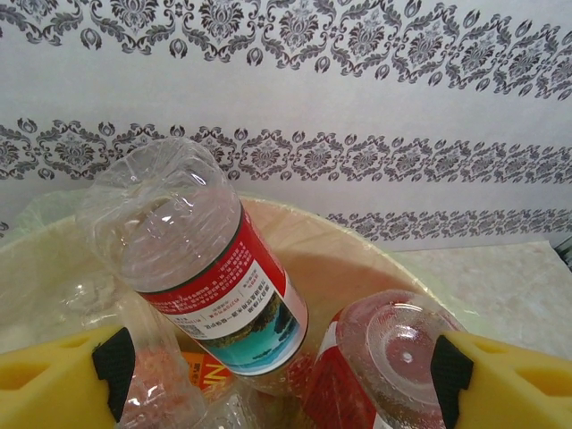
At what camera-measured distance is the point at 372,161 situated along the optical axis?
0.41 m

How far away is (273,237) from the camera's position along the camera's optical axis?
0.21 meters

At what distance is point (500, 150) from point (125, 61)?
0.44 m

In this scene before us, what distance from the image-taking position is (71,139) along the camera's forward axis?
0.31 m

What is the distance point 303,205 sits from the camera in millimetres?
451

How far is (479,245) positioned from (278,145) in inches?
19.42

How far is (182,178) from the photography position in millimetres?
137

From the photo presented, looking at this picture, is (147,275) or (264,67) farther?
(264,67)

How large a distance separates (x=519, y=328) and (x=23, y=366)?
0.67 m

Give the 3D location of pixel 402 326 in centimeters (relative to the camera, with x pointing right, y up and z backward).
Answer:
(5.6, -5.0, -16.1)

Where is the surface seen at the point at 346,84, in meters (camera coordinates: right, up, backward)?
(0.061, 0.122, -0.322)

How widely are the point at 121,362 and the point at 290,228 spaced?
5.05 inches

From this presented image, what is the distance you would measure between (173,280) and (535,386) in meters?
0.11

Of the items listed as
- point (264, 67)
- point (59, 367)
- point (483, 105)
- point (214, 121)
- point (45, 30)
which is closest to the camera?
point (59, 367)

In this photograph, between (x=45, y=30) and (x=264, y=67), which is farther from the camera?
(x=264, y=67)

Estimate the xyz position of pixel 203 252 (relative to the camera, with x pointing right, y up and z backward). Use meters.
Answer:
(-0.030, -0.014, -0.136)

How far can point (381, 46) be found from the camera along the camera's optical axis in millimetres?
299

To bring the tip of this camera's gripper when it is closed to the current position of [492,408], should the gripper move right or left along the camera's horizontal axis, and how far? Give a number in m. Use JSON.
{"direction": "right", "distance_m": 0.041}

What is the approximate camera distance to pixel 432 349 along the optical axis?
0.15 metres

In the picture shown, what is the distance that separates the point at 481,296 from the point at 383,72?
0.44 metres

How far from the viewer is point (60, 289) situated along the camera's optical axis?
0.554 feet

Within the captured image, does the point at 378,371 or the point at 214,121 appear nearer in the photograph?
the point at 378,371

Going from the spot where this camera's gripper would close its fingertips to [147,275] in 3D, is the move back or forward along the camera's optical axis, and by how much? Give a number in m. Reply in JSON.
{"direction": "forward", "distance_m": 0.042}

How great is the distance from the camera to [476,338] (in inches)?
3.33

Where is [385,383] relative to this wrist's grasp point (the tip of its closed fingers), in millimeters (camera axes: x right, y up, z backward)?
(42, -33, -48)

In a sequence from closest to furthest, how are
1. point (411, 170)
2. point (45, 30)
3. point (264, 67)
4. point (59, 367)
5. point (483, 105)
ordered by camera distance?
point (59, 367) → point (45, 30) → point (264, 67) → point (483, 105) → point (411, 170)

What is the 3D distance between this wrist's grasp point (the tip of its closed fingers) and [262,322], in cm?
7.6
